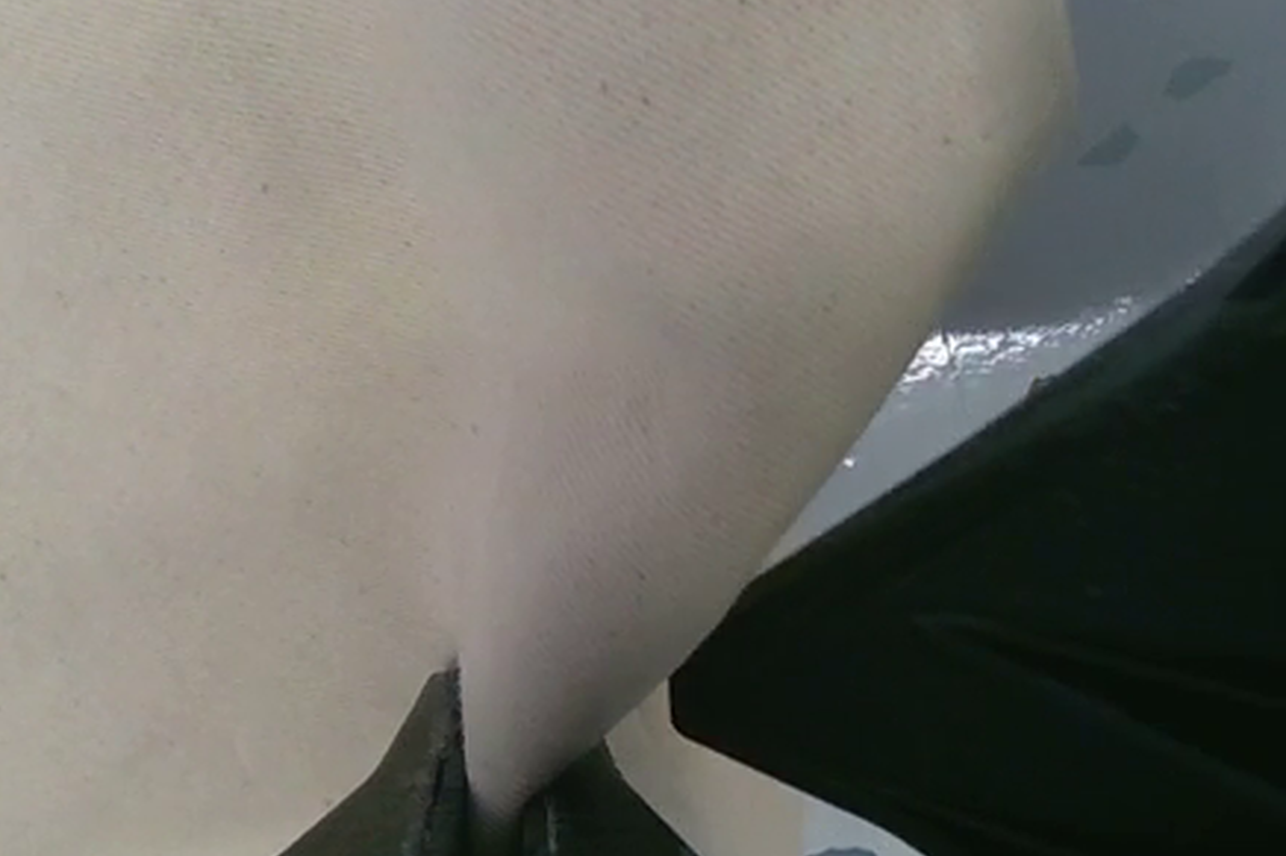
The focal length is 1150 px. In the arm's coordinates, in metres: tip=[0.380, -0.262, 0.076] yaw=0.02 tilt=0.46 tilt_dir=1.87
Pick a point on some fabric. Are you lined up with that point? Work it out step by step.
Fabric: pixel (251, 254)
Where the gripper would land: (565, 534)
Offset right in the image ≈ -0.052 m
Offset up in the image ≈ 0.044 m
Image right, in the arm's axes = (cos(yaw), sin(yaw)) = (cos(0.02), sin(0.02)) = (1.000, 0.020)
Image up, in the arm's axes = (-sin(yaw), cos(yaw)) = (-0.020, 1.000)
Move = offset right · image right + offset up · image up = -0.052 · (1.000, 0.020) + 0.044 · (-0.020, 1.000) = (-0.053, 0.043) m
Target = tip + move = (0.380, -0.262) + (-0.053, 0.043) = (0.327, -0.219) m
Distance to move = √((-0.053)² + 0.043²) = 0.068 m
Lined up (within 0.02 m)? 0.068 ≥ 0.02, so no
